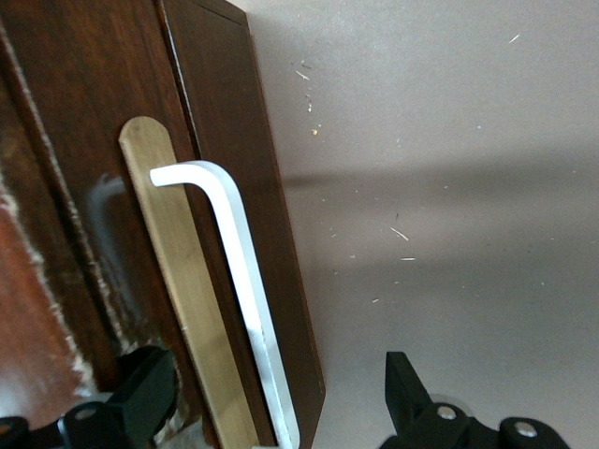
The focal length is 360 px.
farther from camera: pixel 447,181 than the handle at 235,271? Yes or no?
Yes.
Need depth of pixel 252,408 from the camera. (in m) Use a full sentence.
The distance from the camera to pixel 252,408 is 0.197 m.
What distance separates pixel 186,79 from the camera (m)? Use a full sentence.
Measured from the camera, pixel 186,79 is 0.181 m away.
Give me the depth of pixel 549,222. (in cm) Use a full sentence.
From where the picture was taken, pixel 549,222 is about 25.6 cm away.
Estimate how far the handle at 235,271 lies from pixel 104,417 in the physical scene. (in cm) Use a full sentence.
Measured in 3D, the distance from pixel 104,417 to the handle at 235,271 is 6.8 cm.
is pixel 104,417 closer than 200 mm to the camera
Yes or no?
Yes.
